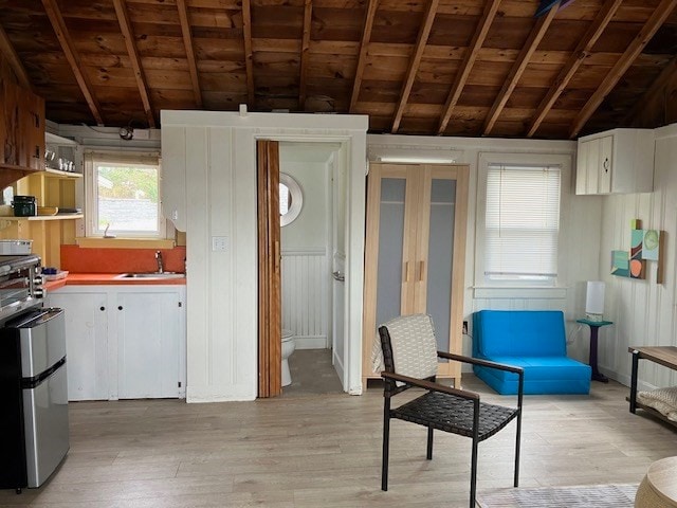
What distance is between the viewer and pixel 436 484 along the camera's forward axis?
299 cm

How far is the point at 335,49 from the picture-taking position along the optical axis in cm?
410

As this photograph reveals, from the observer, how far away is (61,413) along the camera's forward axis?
3145 mm

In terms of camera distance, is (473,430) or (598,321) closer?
(473,430)

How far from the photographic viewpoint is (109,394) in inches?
165

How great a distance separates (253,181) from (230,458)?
79.6 inches

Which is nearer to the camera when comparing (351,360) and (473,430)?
(473,430)

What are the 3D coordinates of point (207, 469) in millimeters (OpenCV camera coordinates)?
(-756, 1246, 3135)

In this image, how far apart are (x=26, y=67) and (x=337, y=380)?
138 inches

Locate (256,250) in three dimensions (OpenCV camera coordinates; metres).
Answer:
(-0.64, -0.03, 4.25)

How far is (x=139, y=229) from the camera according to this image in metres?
4.73

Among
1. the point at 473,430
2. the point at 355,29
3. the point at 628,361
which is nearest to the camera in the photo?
the point at 473,430

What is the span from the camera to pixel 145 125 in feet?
15.5

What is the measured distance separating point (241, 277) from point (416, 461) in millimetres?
1893

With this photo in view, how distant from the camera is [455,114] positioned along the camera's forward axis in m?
4.80

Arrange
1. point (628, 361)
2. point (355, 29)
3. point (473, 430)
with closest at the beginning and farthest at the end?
1. point (473, 430)
2. point (355, 29)
3. point (628, 361)

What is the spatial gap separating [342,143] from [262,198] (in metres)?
0.81

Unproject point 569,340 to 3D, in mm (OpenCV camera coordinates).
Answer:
(2219, 828, 5199)

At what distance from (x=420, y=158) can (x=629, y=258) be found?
6.63ft

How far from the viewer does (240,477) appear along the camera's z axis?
9.96 ft

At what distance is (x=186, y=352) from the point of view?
13.8 feet

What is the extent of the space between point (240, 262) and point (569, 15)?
3.04 meters

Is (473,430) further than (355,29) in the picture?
No
